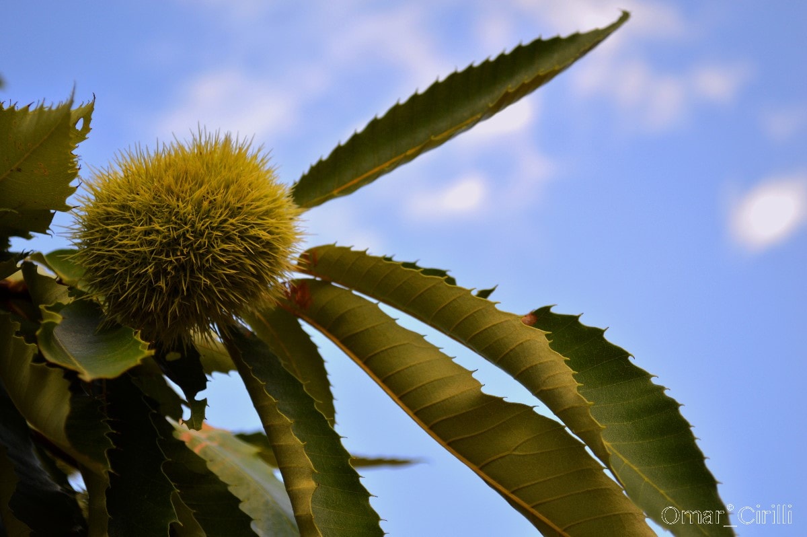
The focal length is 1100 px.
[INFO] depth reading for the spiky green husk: 310 mm.
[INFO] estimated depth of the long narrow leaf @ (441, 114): 364 mm.
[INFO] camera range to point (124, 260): 308 mm.
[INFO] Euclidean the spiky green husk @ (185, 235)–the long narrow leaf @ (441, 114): 101 mm.
